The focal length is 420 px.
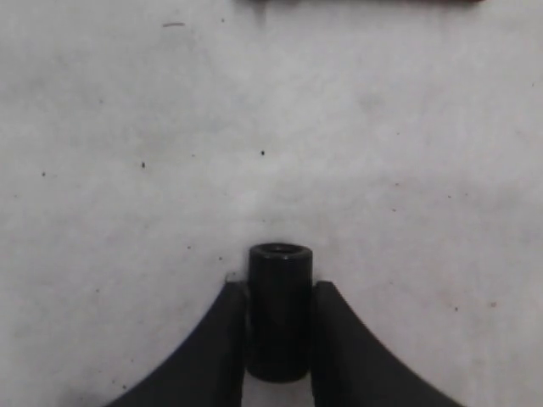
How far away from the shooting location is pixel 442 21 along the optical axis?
0.12m

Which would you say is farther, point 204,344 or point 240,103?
point 240,103

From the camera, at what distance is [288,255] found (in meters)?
0.11

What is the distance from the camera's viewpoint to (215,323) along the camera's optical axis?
0.08 metres

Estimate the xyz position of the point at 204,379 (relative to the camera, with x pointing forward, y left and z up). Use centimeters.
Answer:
(6.5, 1.1, -3.0)

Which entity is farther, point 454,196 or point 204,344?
point 454,196

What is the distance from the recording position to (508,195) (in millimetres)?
130

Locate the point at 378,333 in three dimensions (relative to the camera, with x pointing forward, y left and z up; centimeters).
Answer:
(12.9, -3.2, -4.7)

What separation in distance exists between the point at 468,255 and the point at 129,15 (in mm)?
122

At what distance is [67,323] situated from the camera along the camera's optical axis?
0.12 meters

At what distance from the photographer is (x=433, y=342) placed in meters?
0.13

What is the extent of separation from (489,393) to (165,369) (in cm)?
11.8

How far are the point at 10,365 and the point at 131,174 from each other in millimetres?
64

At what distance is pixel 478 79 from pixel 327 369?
3.77 inches

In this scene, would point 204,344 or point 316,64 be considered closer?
point 204,344

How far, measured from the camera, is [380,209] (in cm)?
12.5

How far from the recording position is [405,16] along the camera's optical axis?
120 mm

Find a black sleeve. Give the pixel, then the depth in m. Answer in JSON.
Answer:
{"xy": [279, 309], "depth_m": 0.106}
